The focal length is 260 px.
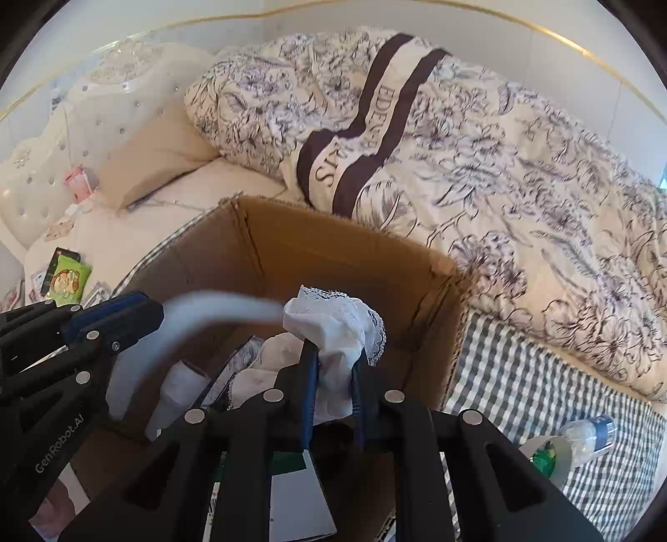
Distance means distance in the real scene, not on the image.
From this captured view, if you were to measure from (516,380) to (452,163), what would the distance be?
37.1cm

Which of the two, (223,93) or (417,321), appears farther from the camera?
(223,93)

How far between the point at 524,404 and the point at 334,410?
273mm

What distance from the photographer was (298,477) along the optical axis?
99mm

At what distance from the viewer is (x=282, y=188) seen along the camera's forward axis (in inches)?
19.92

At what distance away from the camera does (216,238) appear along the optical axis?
0.224 meters

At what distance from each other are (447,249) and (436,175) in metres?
0.162

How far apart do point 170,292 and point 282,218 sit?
12.1cm

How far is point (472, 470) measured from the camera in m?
0.045

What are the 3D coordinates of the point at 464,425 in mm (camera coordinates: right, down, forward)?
(40, 45, 62)

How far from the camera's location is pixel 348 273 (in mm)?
225

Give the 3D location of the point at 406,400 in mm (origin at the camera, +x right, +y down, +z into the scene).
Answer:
(25, 40, 77)

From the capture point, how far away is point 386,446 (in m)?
0.066

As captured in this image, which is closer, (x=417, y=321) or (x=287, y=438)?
(x=287, y=438)

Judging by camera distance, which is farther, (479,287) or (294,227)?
(479,287)

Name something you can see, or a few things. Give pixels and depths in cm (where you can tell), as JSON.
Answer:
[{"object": "open cardboard box", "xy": [334, 238], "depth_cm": 20.4}, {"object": "strip", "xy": [217, 309], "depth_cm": 25.8}, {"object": "bunched white lace-trimmed cloth", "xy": [334, 321]}, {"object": "bottle", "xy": [588, 434]}]

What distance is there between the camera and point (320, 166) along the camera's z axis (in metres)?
0.363

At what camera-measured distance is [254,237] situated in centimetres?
26.0
